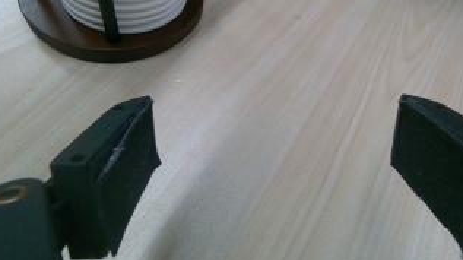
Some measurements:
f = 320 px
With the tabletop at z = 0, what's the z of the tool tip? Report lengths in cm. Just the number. 5.1
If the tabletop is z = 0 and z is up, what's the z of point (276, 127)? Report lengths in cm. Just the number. 0.0
